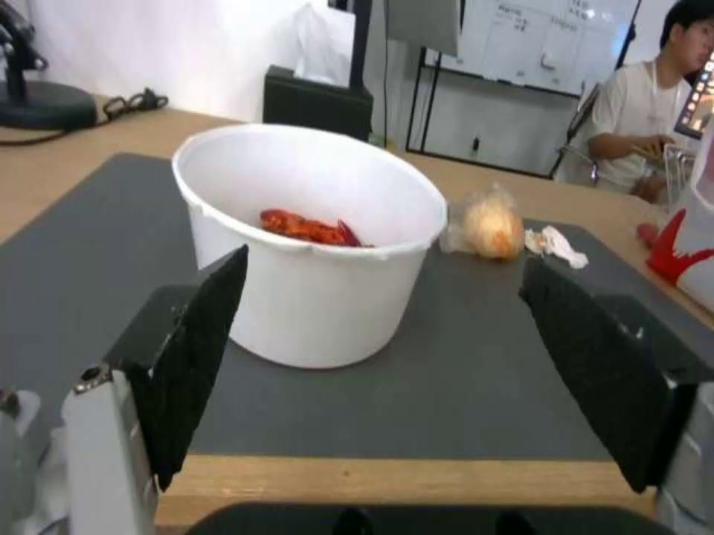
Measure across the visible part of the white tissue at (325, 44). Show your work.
Actual span ~ 9.8 cm
Edge pixels: (299, 42), (353, 47)
Span in the image = sqrt((353 - 299)**2 + (47 - 42)**2) = 54 px
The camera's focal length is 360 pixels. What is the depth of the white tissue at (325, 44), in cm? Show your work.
Distance = focal length * actual span / span in the image = 360 * 9.8 / 54 = 65.3 cm
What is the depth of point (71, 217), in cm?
37.1
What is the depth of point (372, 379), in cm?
29.2
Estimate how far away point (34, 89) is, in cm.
56.2
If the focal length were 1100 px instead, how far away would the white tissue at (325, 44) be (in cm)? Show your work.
Distance = focal length * actual span / span in the image = 1100 * 9.8 / 54 = 199.6 cm
